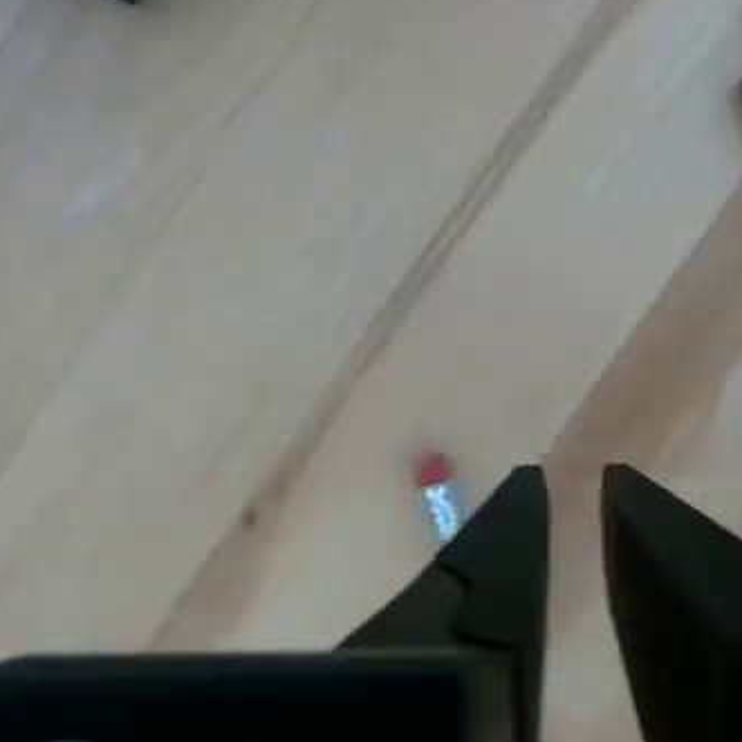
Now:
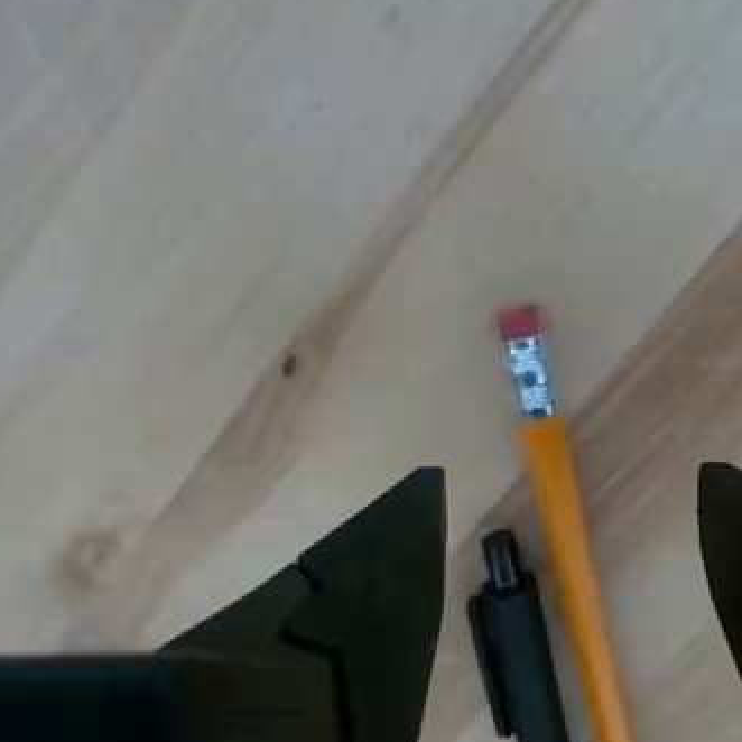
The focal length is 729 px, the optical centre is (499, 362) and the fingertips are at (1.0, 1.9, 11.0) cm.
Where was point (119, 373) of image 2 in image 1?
[104, 534]
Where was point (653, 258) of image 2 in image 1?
[533, 412]
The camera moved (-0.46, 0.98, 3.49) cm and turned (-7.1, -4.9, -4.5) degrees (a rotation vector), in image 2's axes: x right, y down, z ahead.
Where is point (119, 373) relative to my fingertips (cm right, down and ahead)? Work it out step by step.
In image 1: (104, 534)
Lens distortion: small
Corrected for the turn = (104, 534) rotated by (7.1, 4.9, 4.5) degrees = (180, 409)
Disparity in x = 180 - 119 = 61 px
Pixels from centre = 180 - 499 = -319 px
Depth = (focal length * move right - pixels from centre * move ahead) / disparity = (729 * (-0.46) - (-319) * 3.49) / 61 = (-335.34 - (-1113.31)) / 61 = 777.97 / 61 = 12.8 cm
Right of the camera = (x - centre x) * depth / focal length = (119 - 499) * 12.8 / 729 = -6.7 cm
Down from the camera = (y - centre y) * depth / focal length = (373 - 362) * 12.8 / 729 = 0.2 cm
Offset = (right, down, depth) - fingertips = (-6.7, 0.2, 12.8) - (1.0, 1.9, 11.0) = (-7.7, -1.7, 1.8) cm
Between the fingers? no
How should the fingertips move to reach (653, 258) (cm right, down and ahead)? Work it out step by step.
In image 1: (533, 412)
Lens distortion: small
Corrected for the turn = (533, 412) rotated by (7.1, 4.9, 4.5) degrees = (595, 327)
Disparity in y = 327 - 258 = 69 px
Pixels from centre = 327 - 362 = -35 px
Depth = (focal length * move down - pixels from centre * move ahead) / disparity = (729 * 0.98 - (-35) * 3.49) / 69 = (714.42 - (-122.15)) / 69 = 836.57 / 69 = 12.1 cm
Right of the camera = (x - centre x) * depth / focal length = (653 - 499) * 12.1 / 729 = 2.6 cm
Down from the camera = (y - centre y) * depth / focal length = (258 - 362) * 12.1 / 729 = -1.7 cm
Offset = (right, down, depth) - fingertips = (2.6, -1.7, 12.1) - (1.0, 1.9, 11.0) = (1.6, -3.6, 1.1) cm
Between the fingers? no
